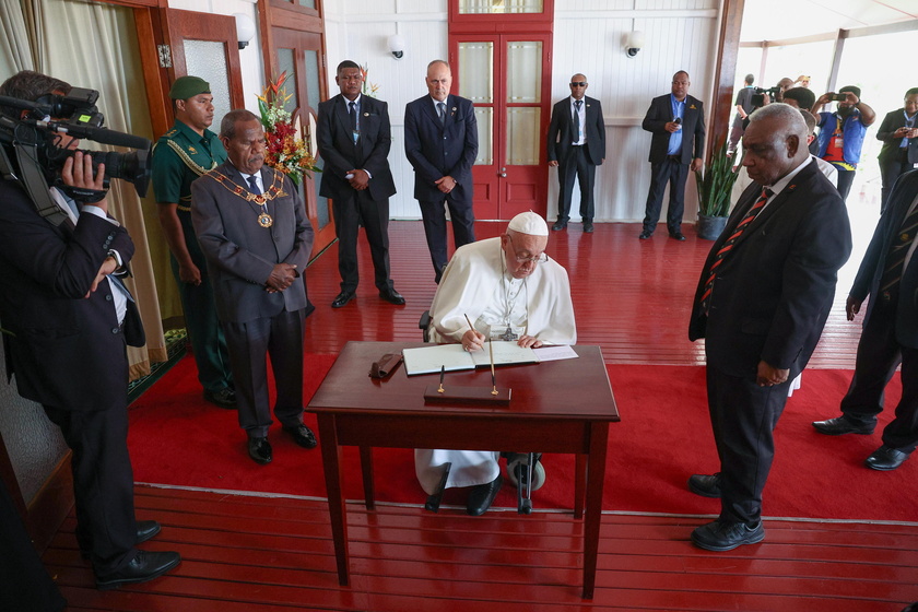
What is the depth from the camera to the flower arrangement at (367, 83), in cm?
783.0
